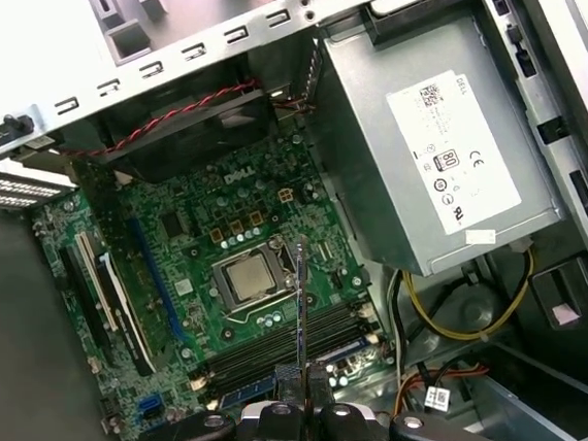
### From the viewpoint of this shot, is the surface at [353, 27] under 40 cm away? (yes/no)
Yes.

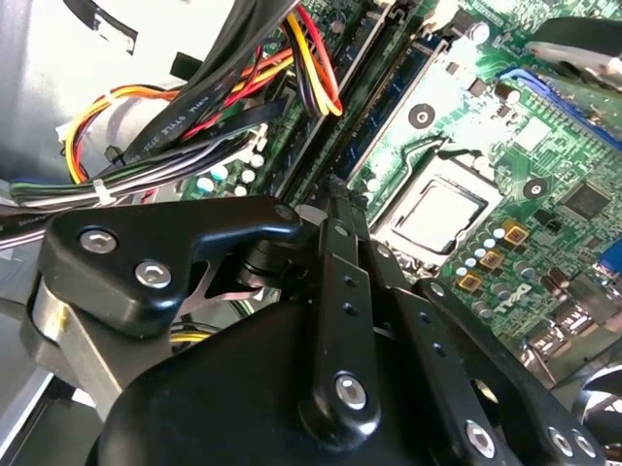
### From the viewpoint of this shot, is the surface at [353, 440] under 12 cm away? (yes/no)
Yes.

